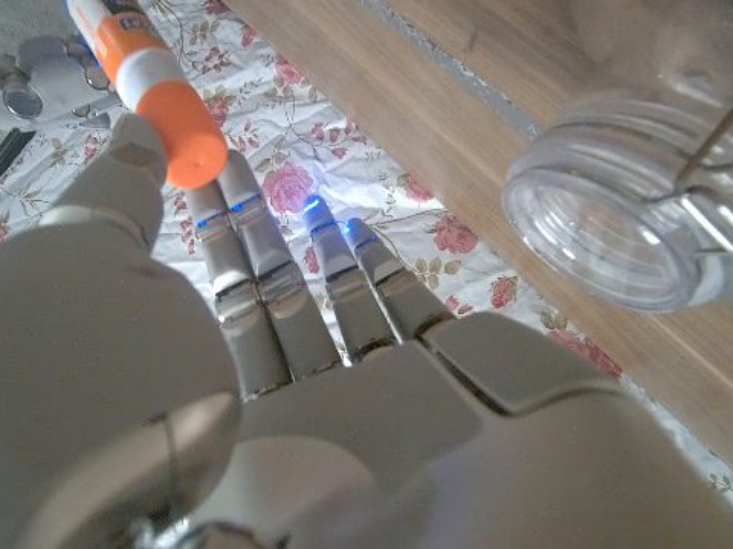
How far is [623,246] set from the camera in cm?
13.0

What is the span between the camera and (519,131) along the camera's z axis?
277mm

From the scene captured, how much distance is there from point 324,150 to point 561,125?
0.460 m

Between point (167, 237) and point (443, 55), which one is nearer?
point (443, 55)

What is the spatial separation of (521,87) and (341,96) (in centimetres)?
31.4

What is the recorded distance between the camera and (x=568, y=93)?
22.1 cm

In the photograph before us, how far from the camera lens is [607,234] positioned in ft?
0.433

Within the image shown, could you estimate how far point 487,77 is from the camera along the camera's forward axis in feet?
0.844

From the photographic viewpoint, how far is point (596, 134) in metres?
0.121

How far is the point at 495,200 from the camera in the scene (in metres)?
0.396

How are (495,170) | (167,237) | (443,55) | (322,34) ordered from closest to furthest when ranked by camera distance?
(443,55)
(495,170)
(322,34)
(167,237)

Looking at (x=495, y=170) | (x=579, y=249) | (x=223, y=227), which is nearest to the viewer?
(x=223, y=227)

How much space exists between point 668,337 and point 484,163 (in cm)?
21.6

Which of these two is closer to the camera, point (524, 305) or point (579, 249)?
point (579, 249)

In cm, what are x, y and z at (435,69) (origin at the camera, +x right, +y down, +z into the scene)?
(5.3, -15.2, 29.2)

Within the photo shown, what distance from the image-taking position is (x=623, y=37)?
177mm

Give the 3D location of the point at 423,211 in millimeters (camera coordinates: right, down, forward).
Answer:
(81, -87, 540)

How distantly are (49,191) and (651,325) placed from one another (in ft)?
3.116

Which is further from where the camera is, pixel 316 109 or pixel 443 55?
pixel 316 109

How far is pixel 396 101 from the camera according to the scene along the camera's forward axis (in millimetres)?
384

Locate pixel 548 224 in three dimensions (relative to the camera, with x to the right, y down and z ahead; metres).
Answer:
(0.072, -0.018, 0.152)

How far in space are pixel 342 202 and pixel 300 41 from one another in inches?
8.20

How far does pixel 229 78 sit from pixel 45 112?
51.8 cm
